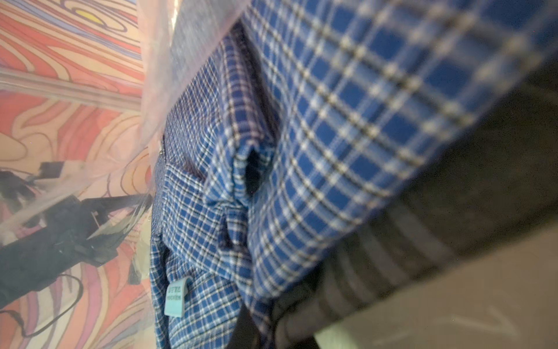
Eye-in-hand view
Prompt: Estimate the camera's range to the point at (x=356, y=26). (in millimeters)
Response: about 41 mm

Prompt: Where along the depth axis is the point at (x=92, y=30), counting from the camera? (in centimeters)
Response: about 32.6 cm

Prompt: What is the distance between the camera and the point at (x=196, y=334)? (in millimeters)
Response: about 114 mm

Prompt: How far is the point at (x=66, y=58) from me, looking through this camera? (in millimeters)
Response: about 394 mm

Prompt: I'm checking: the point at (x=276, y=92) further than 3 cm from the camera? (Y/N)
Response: Y

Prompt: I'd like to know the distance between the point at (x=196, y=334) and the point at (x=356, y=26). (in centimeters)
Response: about 15.1 cm

